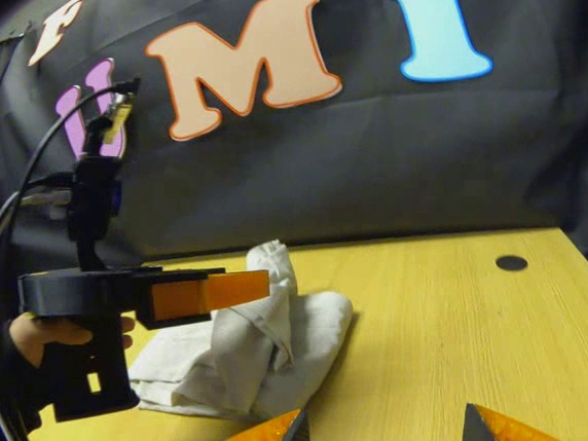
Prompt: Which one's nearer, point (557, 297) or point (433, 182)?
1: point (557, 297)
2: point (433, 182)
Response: 1: point (557, 297)

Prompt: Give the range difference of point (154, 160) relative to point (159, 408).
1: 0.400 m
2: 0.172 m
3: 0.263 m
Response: 1: 0.400 m

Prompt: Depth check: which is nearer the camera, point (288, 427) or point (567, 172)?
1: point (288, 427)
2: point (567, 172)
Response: 1: point (288, 427)

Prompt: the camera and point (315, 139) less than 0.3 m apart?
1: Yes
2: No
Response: 2: No

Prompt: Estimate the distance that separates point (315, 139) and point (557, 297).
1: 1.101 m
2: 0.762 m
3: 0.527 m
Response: 3: 0.527 m

